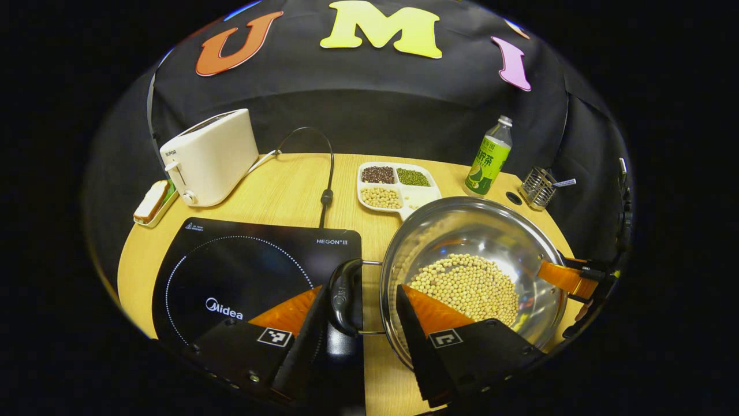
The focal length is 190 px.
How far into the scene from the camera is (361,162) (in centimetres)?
42.2

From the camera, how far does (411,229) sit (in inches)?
7.02

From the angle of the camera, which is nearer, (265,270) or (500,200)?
(265,270)

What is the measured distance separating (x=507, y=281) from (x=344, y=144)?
0.525 m

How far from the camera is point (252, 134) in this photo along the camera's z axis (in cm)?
34.2

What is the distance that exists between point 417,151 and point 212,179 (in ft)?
1.779

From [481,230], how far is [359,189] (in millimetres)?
204

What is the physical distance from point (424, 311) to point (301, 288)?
0.343 ft

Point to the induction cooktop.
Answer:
[242, 271]

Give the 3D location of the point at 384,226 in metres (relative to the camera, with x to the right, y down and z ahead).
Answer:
(0.026, 0.024, 0.264)

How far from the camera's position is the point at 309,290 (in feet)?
0.435

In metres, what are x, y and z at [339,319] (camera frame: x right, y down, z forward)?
(-0.020, 0.090, 0.112)

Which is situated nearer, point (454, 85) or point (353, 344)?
point (353, 344)

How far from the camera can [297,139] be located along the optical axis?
46.5 centimetres

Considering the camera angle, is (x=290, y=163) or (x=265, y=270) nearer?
(x=265, y=270)

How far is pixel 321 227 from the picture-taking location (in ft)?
0.792

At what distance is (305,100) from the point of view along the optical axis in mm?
388

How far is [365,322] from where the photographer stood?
0.154m
